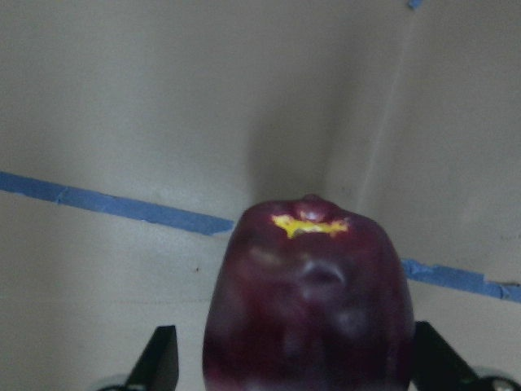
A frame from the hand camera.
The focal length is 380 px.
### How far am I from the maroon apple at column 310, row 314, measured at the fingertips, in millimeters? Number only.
43

